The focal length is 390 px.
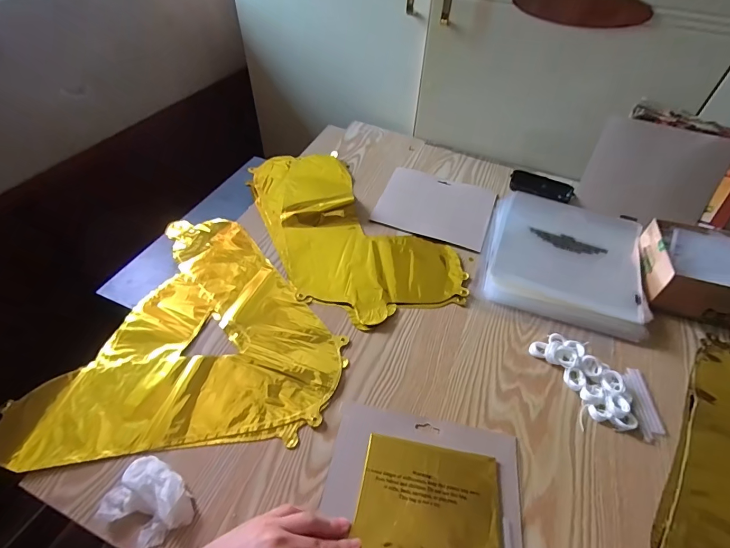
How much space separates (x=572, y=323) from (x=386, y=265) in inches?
10.85

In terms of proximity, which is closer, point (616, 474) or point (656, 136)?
point (616, 474)

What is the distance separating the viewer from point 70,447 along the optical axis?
1.330 ft

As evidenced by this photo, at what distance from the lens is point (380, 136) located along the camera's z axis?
2.811 feet

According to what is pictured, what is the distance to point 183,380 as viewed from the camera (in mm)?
461

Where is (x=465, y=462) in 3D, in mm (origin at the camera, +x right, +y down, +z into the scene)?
(106, 197, 404)

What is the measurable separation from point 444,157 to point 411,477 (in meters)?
0.627

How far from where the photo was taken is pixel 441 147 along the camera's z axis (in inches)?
32.88

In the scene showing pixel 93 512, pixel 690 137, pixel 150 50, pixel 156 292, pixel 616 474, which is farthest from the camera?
pixel 150 50

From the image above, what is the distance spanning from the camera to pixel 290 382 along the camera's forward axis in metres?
0.465

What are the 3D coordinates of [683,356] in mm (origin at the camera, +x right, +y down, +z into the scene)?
(423, 109, 511)

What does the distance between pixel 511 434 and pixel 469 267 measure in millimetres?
256

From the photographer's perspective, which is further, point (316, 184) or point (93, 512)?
point (316, 184)

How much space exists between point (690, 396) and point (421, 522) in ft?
1.215

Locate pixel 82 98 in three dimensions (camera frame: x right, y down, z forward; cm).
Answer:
(-61.9, -38.4, 84.3)

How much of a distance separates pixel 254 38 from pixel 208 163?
38.0cm

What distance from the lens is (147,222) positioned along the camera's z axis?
1036mm

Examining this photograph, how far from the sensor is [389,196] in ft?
2.330

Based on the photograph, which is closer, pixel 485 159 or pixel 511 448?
pixel 511 448

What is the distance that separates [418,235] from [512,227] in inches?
5.98

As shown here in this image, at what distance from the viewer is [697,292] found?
21.02 inches

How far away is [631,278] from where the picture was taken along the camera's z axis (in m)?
0.566

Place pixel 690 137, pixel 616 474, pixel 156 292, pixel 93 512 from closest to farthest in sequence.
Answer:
pixel 93 512 < pixel 616 474 < pixel 156 292 < pixel 690 137
